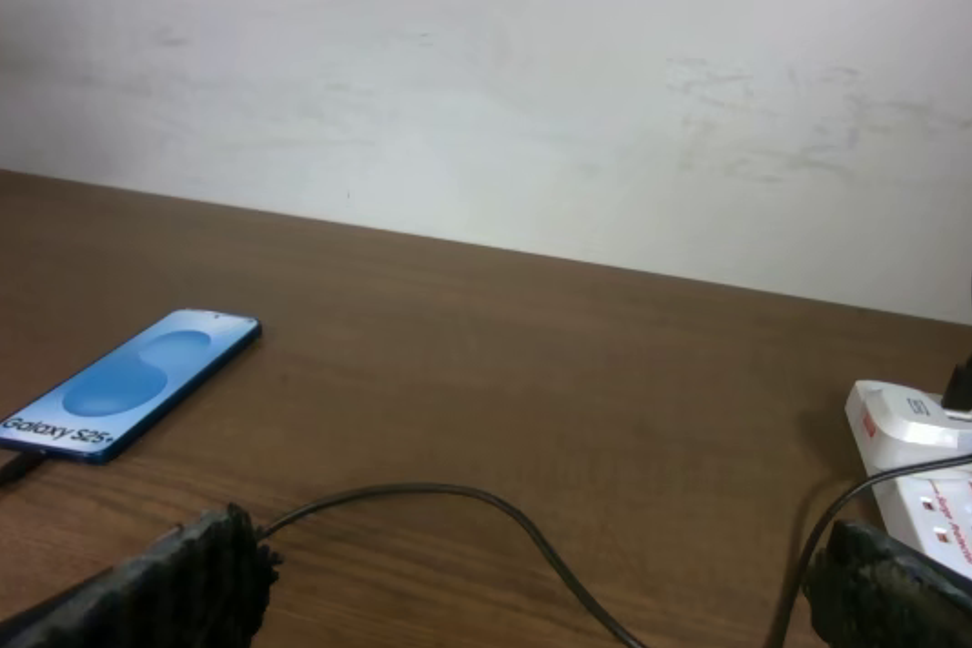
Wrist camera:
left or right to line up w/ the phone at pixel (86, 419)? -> left
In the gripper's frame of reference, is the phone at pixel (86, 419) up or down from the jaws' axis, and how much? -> down: 122 millimetres
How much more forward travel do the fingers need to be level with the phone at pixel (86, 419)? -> 217 millimetres
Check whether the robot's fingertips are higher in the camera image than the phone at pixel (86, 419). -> no
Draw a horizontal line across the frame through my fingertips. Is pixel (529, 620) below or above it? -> below
